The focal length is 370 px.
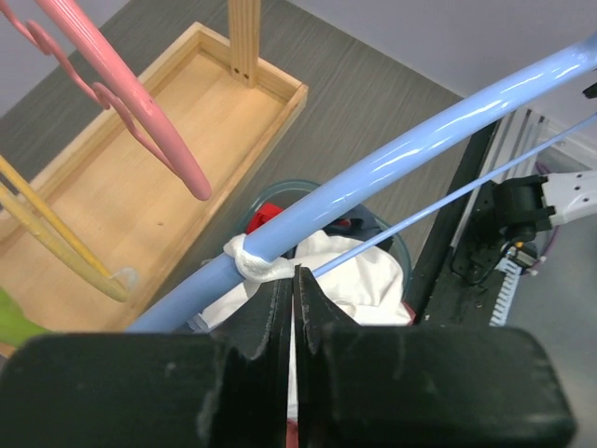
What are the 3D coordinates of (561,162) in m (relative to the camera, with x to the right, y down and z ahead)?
(0.521, -0.126, 0.721)

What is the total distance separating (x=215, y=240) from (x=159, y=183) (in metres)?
0.13

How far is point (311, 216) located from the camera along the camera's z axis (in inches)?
4.20

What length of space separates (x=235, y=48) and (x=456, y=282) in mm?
528

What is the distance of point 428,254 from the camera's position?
0.62 metres

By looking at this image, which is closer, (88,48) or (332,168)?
(88,48)

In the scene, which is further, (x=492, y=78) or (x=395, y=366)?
(x=492, y=78)

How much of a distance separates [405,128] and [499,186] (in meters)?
0.22

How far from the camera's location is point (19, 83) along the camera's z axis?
0.58 m

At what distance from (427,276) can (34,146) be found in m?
0.67

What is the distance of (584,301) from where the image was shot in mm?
626

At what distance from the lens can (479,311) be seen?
1.938 feet

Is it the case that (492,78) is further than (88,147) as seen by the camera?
Yes

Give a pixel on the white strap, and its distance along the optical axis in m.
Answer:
(254,263), 0.109 m

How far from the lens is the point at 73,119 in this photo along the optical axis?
600 millimetres

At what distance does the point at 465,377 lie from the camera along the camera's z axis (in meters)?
0.03

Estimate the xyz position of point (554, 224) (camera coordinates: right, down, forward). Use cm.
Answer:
(36.0, -0.2, 51.1)

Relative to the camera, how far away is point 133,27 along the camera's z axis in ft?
2.22
